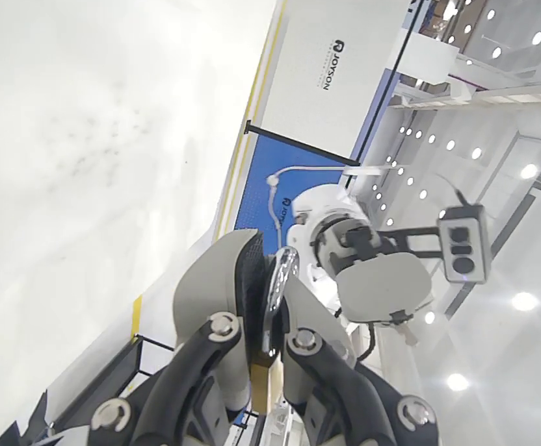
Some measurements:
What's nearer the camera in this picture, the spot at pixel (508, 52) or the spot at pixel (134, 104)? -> spot at pixel (134, 104)
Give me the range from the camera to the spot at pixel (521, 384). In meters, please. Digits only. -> 5.79
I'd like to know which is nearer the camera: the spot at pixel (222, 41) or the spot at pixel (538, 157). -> spot at pixel (222, 41)
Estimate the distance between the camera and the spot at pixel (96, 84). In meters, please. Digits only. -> 0.24
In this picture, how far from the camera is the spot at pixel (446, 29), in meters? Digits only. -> 9.89
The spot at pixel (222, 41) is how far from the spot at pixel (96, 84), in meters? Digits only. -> 0.24
